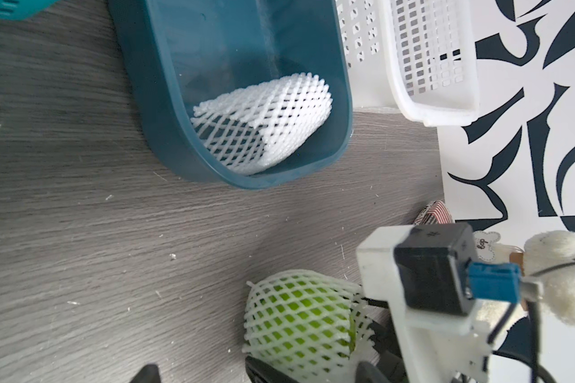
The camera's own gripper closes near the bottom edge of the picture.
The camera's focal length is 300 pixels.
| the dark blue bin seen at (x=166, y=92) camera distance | 13.7cm |
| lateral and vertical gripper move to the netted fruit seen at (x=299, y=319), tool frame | right: 3.2cm and down: 6.4cm |
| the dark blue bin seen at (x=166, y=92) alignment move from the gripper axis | left: 3.9cm and up: 7.1cm |
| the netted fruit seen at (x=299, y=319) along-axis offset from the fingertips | 8.7cm |
